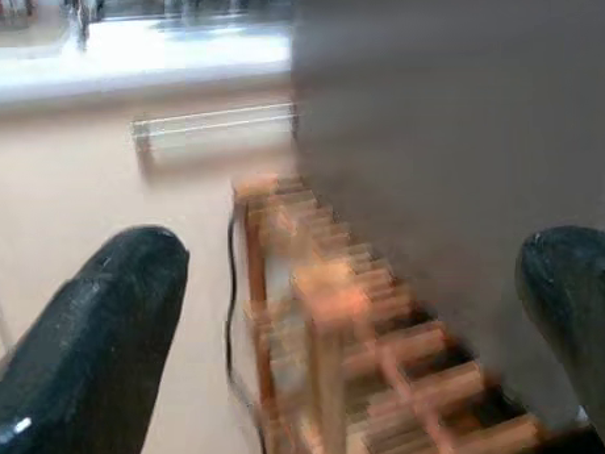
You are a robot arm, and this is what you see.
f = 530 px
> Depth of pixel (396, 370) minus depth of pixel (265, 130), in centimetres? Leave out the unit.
-24.0
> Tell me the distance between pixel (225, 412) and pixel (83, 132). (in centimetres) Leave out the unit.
46.3
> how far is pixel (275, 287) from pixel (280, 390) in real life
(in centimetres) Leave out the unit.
17.4
